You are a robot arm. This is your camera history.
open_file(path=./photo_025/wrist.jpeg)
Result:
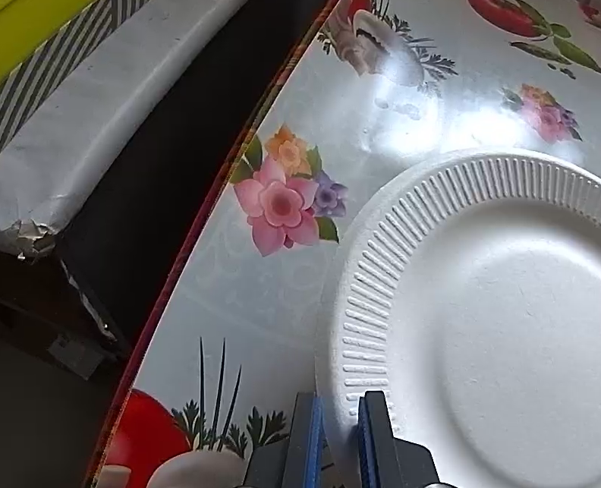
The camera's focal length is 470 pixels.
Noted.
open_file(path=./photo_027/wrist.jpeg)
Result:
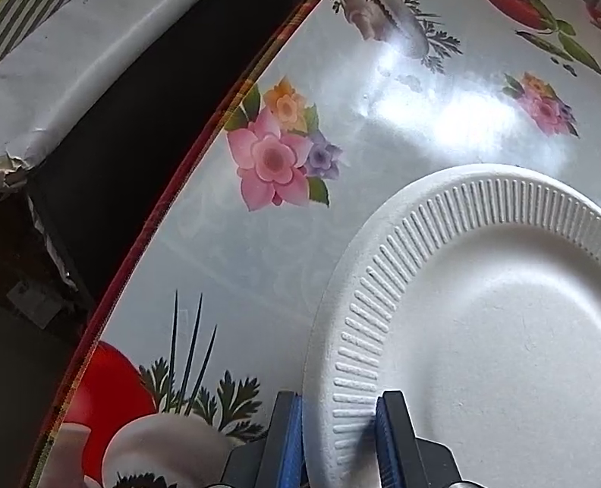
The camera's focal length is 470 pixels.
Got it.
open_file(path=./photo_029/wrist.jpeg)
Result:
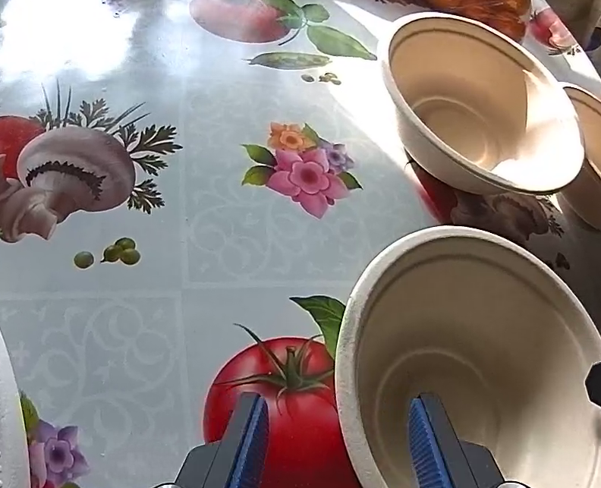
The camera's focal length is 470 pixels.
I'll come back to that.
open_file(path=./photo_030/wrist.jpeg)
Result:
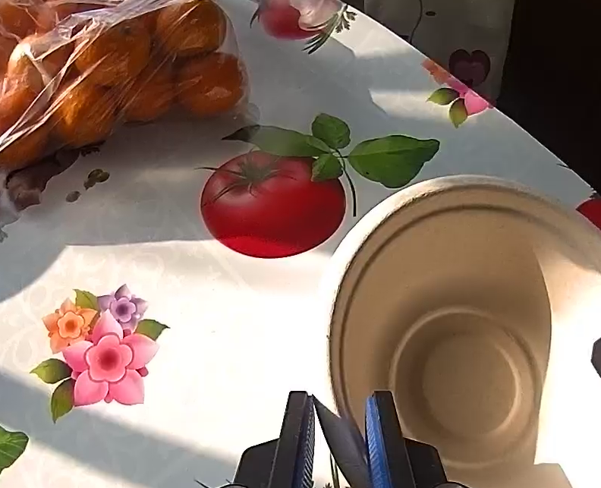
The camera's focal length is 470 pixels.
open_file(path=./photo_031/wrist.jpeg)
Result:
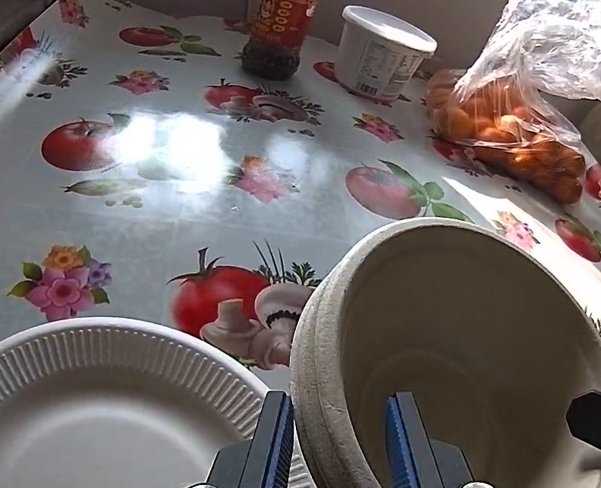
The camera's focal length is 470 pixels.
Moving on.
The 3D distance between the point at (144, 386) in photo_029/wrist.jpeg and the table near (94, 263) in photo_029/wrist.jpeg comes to 5.1 cm.
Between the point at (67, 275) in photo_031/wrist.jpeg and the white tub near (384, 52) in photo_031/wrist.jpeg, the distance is 40.6 cm.
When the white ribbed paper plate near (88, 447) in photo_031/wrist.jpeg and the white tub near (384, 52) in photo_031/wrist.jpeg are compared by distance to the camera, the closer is the white ribbed paper plate.
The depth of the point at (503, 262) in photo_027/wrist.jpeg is 15.9 cm.
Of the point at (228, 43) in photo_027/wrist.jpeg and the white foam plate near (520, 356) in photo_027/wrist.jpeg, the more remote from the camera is the point at (228, 43) in photo_027/wrist.jpeg.
